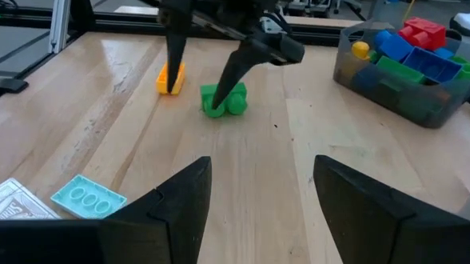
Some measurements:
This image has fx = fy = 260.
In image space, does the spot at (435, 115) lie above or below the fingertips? above
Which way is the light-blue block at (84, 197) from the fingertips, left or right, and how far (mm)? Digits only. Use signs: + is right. -155
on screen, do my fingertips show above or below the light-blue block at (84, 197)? above
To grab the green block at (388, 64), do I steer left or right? right
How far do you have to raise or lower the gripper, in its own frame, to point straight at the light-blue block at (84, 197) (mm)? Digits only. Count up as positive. -96
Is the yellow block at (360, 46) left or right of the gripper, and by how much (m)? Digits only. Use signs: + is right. +0.189
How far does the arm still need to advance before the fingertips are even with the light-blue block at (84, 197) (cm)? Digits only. 10.6
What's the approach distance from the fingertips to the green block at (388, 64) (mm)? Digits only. 287
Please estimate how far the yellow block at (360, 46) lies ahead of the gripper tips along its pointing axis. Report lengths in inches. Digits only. 13.2
